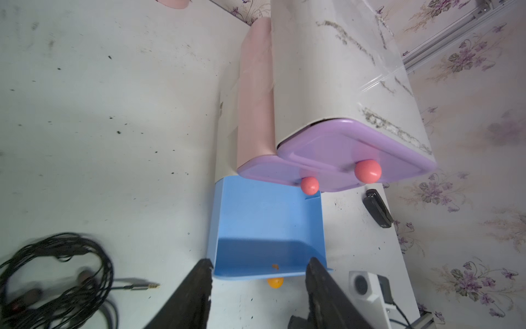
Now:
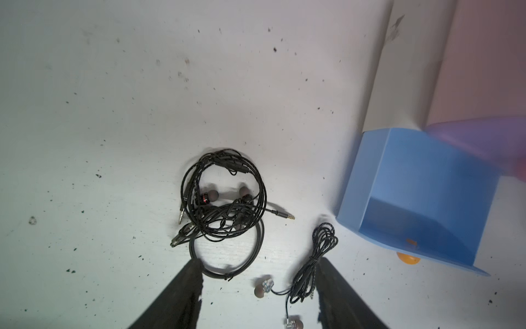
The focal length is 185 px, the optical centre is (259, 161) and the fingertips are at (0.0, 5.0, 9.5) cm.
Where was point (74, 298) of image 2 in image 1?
out of view
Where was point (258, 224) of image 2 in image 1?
[105, 309]
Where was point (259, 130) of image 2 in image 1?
[105, 206]
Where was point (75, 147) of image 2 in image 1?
out of view
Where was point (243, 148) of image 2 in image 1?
[84, 228]
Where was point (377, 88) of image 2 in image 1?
[218, 149]
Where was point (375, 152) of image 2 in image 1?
[219, 198]
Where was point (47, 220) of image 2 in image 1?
out of view
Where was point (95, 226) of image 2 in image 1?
out of view
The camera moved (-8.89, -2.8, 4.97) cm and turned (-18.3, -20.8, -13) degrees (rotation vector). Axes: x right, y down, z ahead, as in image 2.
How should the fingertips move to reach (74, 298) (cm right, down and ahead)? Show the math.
Match in image 1: out of view, so can't triangulate
Depth by eye ~ 17.2 cm
Right of the camera ~ -17.3 cm
Down from the camera ~ 12.0 cm
From the fingertips = (right, down, depth) - fingertips = (-17.3, 12.0, 17.2) - (0.0, 5.0, 9.5) = (-17.3, 7.0, 7.7) cm
Between the fingers? no
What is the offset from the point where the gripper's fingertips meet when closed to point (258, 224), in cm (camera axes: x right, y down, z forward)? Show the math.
Match in image 1: (105, 309)
Lens distortion: small
With the camera's turn undone = (105, 309) rotated by (18.3, 20.8, 13) degrees = (193, 193)
Parallax in x = 193 - 258 = -65 px
Pixels from centre = 193 - 259 = -66 px
Depth = (focal length * move right - pixels from centre * move ahead) / parallax = (185 * (-8.89) - (-66) * 4.97) / (-65) = (-1644.65 - (-328.02)) / (-65) = -1316.63 / (-65) = 20.3 cm
Right of the camera ~ -0.2 cm
Down from the camera ~ 6.4 cm
From the fingertips = (right, down, depth) - fingertips = (-0.2, 6.4, 20.3) - (0.0, 5.0, 9.5) = (-0.2, 1.4, 10.8) cm
Between the fingers? no
